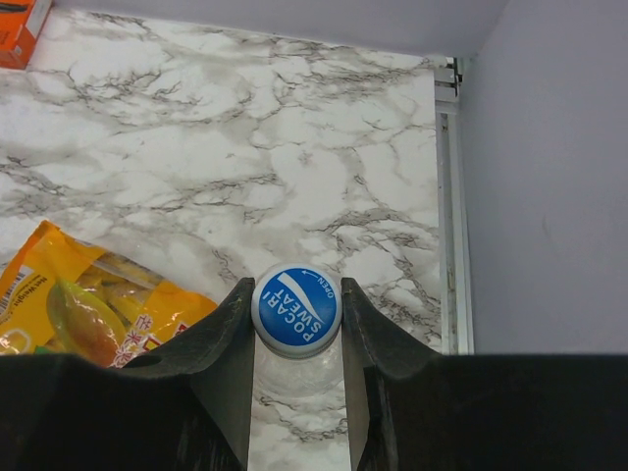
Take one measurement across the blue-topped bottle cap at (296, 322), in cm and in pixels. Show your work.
Physical size ~ 2.9 cm
Opposite edges: (296, 264), (296, 358)
Size in the image = 358 - 264 = 94 px
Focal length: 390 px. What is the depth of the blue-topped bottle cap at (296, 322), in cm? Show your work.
Distance = focal length * physical size / size in the image = 390 * 2.9 / 94 = 12.0 cm
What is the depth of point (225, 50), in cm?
44.1
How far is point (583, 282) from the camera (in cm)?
26.9
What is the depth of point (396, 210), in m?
0.395
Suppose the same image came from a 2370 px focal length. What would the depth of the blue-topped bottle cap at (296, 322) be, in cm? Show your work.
Distance = focal length * physical size / size in the image = 2370 * 2.9 / 94 = 73.1 cm
